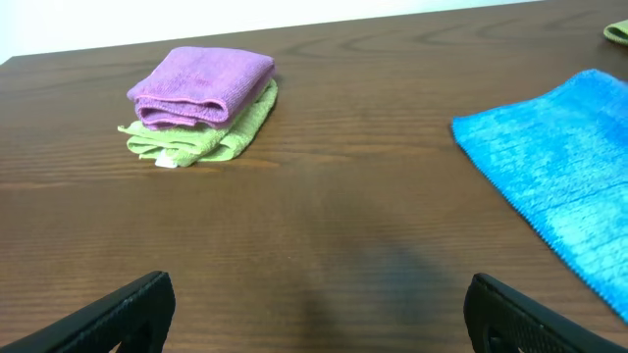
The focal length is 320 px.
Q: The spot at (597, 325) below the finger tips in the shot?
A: Yes.
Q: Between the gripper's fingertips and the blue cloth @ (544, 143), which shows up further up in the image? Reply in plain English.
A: In the image, the blue cloth @ (544, 143) appears further up.
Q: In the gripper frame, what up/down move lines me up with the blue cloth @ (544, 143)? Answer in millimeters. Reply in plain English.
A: In the gripper frame, the vertical correction needed to align with the blue cloth @ (544, 143) is 31 mm down.
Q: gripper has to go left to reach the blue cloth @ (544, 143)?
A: no
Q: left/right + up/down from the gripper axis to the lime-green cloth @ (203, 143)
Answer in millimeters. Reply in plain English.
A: The in-plane displacement from the gripper axis to the lime-green cloth @ (203, 143) amounts to 109 mm to the left and 34 mm down.
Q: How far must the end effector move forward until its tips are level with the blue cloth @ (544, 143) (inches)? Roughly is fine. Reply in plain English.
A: Along where the gripper points, the separation between its tips and the blue cloth @ (544, 143) is 8 in.
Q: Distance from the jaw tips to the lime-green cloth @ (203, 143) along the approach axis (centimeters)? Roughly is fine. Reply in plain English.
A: Moving straight along its axis, the tool tip reaches the level of the lime-green cloth @ (203, 143) after 22 cm.
